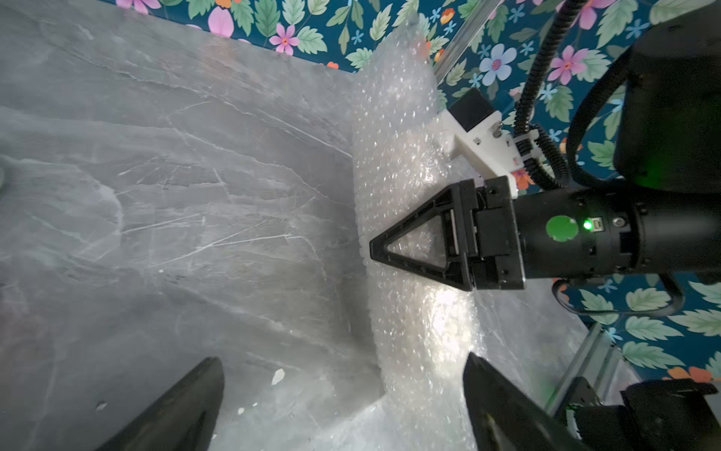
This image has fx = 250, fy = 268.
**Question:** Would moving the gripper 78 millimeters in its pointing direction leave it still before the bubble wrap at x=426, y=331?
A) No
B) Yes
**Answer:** A

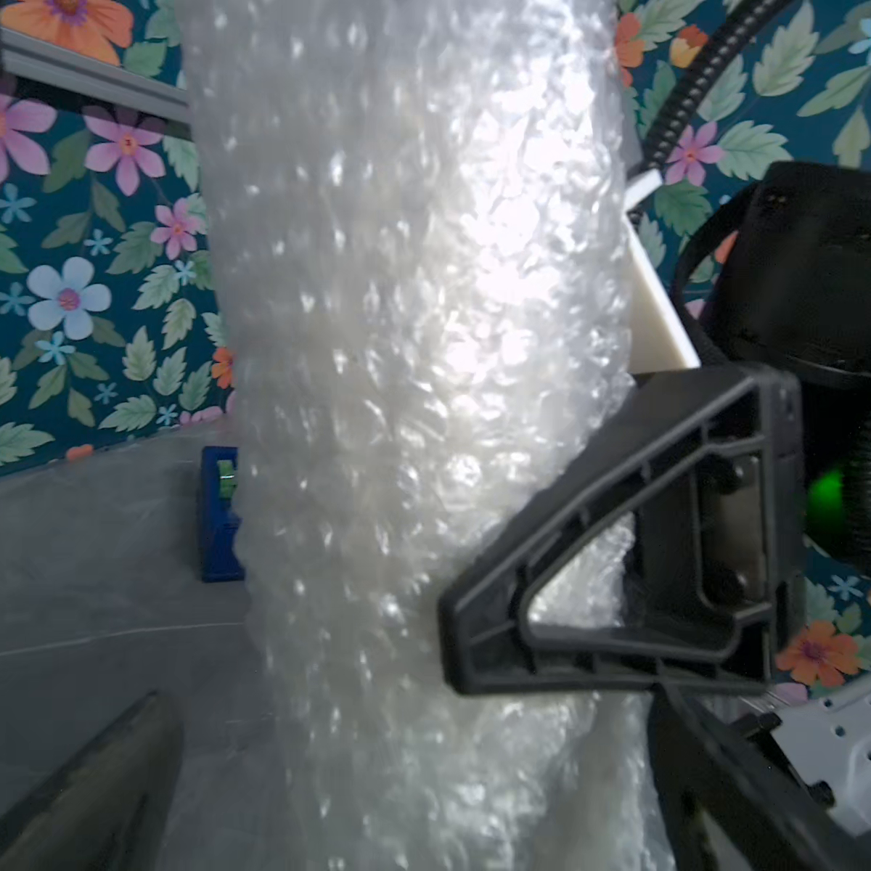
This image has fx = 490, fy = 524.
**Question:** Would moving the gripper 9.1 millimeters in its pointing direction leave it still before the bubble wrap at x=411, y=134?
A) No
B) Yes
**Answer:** B

